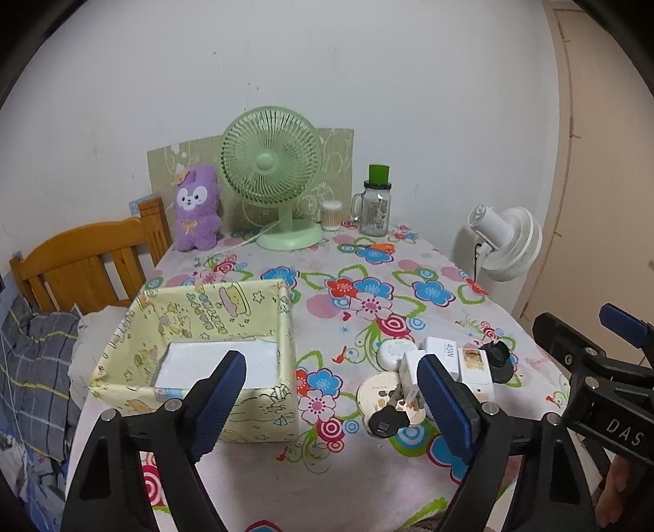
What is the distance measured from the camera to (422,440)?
21.3cm

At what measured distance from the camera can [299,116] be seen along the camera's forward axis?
39.2cm

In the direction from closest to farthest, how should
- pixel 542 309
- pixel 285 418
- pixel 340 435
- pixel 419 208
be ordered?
1. pixel 285 418
2. pixel 340 435
3. pixel 419 208
4. pixel 542 309

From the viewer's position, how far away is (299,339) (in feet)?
1.12

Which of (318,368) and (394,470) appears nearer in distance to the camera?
(394,470)

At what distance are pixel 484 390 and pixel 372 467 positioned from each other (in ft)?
0.51

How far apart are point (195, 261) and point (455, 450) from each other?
602 mm

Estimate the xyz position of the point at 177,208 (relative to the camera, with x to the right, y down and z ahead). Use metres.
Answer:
(-0.391, -0.201, 0.541)

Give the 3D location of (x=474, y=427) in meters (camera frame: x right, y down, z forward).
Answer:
(0.046, 0.045, 0.060)

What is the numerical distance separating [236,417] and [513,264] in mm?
837

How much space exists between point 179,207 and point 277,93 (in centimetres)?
39.6

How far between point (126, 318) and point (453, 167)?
945 millimetres

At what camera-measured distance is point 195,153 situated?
545 mm

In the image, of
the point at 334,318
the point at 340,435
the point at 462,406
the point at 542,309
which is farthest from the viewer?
the point at 542,309

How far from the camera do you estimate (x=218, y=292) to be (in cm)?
28.0

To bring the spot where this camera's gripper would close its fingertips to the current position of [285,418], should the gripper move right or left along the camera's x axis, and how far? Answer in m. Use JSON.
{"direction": "left", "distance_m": 0.036}

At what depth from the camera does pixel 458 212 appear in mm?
825

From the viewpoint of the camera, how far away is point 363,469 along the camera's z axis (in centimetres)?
19.1

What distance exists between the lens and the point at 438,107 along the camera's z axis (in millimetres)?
597

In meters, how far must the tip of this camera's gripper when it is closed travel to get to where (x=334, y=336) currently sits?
0.22

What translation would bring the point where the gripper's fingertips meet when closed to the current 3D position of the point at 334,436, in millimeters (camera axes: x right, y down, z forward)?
(6, 118, 92)

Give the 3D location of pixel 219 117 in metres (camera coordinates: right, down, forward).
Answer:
(-0.291, -0.446, 0.511)

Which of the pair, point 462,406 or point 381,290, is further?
point 381,290

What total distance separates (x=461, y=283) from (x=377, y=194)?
298 millimetres

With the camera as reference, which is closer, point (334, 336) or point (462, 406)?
point (462, 406)

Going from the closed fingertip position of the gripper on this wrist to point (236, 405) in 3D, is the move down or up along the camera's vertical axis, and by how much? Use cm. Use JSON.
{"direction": "down", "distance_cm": 5.2}

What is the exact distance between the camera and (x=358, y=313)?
38.8cm
